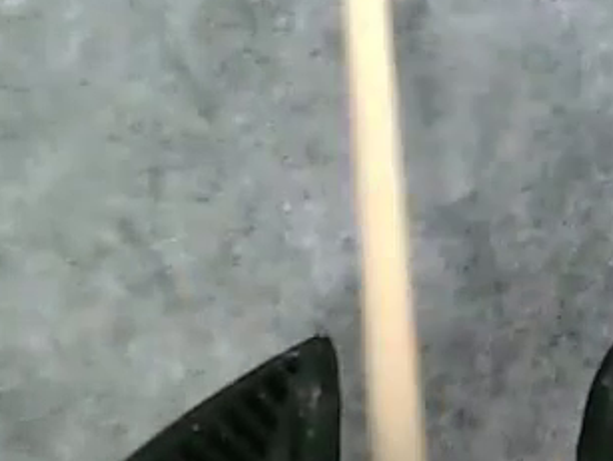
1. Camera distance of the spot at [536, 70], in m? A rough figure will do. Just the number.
0.16
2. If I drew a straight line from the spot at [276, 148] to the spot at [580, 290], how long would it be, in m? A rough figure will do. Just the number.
0.07
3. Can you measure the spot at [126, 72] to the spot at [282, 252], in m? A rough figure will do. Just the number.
0.04
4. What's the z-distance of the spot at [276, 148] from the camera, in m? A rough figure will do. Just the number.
0.15
